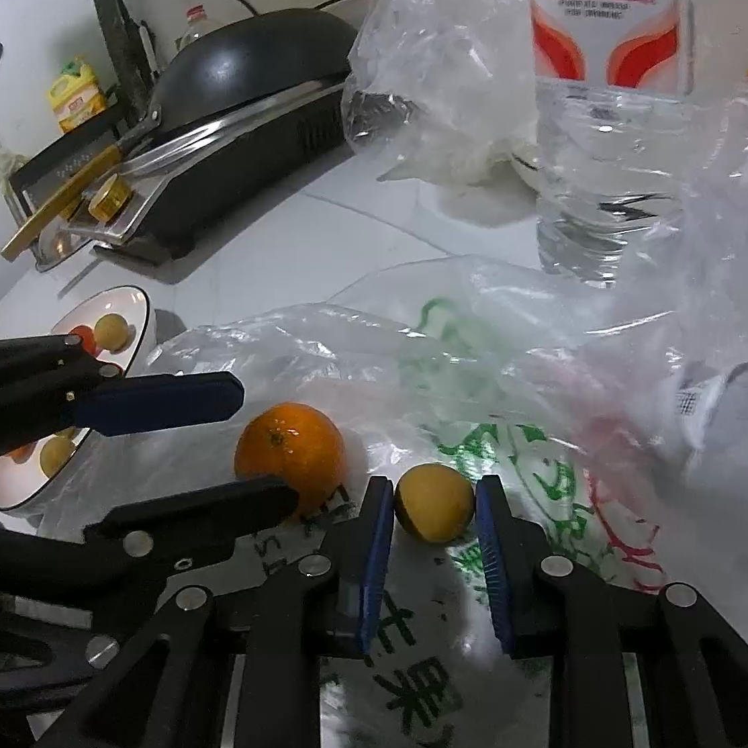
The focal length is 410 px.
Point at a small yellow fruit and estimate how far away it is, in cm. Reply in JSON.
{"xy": [434, 503], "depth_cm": 11.5}
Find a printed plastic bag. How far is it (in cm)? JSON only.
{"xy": [493, 450], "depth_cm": 14.1}
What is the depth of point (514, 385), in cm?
12.1
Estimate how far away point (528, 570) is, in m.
0.08
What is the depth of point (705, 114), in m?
0.08
